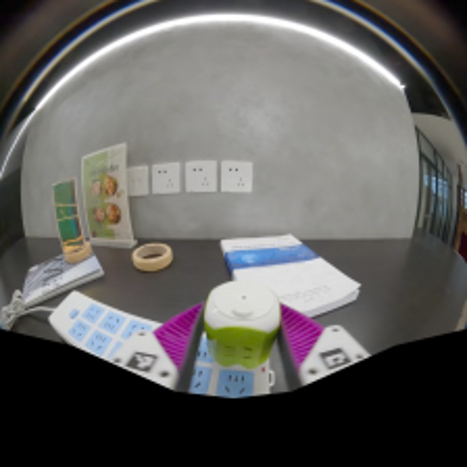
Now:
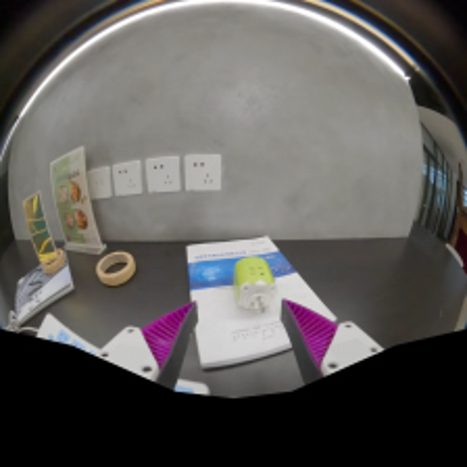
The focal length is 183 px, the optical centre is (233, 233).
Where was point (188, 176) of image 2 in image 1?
[224, 179]
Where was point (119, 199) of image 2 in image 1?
[156, 197]
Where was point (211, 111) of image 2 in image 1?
[243, 125]
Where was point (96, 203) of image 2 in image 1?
[132, 199]
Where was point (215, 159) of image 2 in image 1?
[248, 166]
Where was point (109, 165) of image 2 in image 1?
[148, 165]
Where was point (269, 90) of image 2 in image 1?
[289, 110]
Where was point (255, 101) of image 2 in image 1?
[278, 118]
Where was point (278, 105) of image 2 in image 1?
[296, 122]
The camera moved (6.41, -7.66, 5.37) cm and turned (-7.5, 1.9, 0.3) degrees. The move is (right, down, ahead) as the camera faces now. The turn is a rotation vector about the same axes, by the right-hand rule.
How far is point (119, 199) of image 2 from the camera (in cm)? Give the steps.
Match in image 1: (156, 197)
Lens distortion: too large to triangulate
Depth by eye ≈ 42.4 cm
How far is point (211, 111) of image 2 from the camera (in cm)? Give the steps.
Match in image 1: (243, 125)
Lens distortion: too large to triangulate
Depth by eye ≈ 35.3 cm
